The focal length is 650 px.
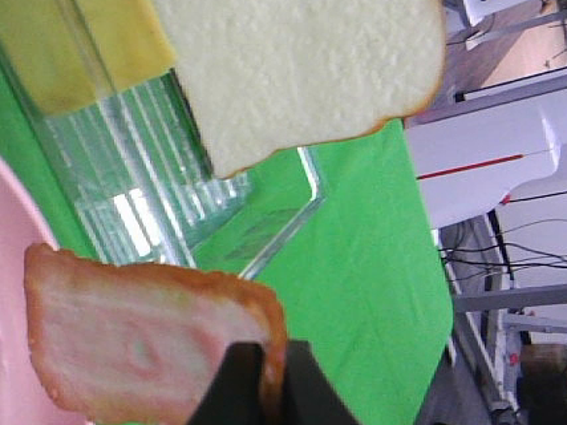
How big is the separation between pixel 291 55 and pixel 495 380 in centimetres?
326.0

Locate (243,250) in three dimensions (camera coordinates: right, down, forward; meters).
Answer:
(-0.019, 0.018, 0.308)

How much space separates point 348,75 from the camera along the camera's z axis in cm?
30.9

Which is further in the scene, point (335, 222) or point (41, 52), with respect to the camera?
point (335, 222)

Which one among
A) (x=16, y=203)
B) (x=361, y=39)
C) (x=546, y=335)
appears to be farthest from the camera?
(x=546, y=335)

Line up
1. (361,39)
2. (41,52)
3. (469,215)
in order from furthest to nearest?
(469,215) > (361,39) > (41,52)

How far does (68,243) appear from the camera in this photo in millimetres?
262

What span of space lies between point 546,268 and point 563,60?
80.98 inches

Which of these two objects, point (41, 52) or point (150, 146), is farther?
point (150, 146)

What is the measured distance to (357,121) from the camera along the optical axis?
316 mm

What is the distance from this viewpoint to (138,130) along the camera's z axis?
12.12 inches

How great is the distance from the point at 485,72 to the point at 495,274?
1725mm

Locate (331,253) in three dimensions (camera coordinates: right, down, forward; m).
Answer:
(0.034, 0.029, 0.463)

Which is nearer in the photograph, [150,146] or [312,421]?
[312,421]

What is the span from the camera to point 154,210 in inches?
9.49

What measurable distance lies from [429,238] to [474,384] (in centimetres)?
276.4

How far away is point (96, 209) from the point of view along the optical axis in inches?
10.61

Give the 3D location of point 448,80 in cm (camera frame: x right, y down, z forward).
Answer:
(92.2, -74.1, 372.4)

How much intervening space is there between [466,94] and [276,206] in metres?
3.855

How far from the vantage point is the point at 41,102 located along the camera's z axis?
0.253 m

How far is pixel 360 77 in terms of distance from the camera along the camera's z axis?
308 millimetres

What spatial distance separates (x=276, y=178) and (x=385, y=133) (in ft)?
0.835

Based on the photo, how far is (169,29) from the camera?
32.3cm
